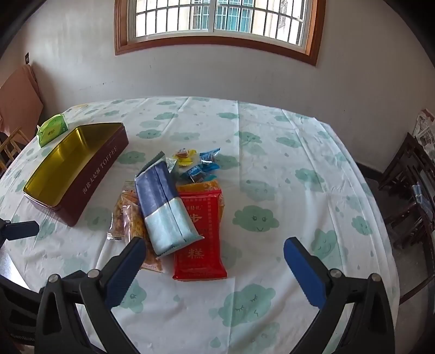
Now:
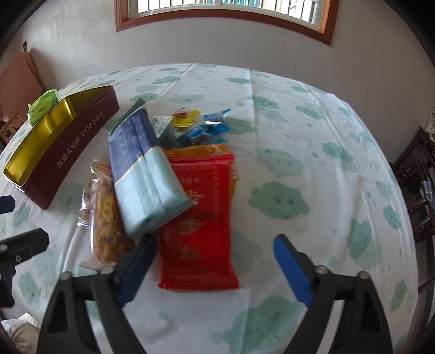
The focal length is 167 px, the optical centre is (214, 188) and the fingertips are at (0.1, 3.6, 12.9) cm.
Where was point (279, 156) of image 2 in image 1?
[257, 185]
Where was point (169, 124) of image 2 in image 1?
[174, 164]
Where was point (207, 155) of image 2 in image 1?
[203, 190]
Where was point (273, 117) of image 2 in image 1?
[255, 151]
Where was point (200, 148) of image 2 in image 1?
[198, 185]
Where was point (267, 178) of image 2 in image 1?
[247, 203]
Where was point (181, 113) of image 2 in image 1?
[182, 154]
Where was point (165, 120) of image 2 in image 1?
[172, 161]
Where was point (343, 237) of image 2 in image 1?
[307, 244]
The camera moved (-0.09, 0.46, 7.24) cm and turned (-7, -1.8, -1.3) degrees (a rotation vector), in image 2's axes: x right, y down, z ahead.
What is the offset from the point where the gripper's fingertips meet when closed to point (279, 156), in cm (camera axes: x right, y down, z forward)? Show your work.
Same point in image 1: (257, 185)
Lens distortion: too large to triangulate
Depth by eye ~ 19.7 cm
Right of the camera ~ 8.2 cm
Down from the camera ~ -4.0 cm
From the fingertips = (right, down, depth) - fingertips = (8.2, -4.0, 19.7) - (0.1, 3.6, 12.9) = (8.1, -7.6, 6.8) cm
Is that point where the fingertips would close? no
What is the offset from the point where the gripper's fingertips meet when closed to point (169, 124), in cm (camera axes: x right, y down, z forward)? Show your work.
Same point in image 1: (174, 164)
Lens distortion: too large to triangulate
Depth by eye ~ 17.0 cm
Right of the camera ~ -4.9 cm
Down from the camera ~ -7.0 cm
From the fingertips = (right, down, depth) - fingertips = (-4.9, -7.0, 17.0) - (0.1, 3.6, 12.9) = (-5.0, -10.6, 4.1) cm
Is that point where the fingertips would close? no
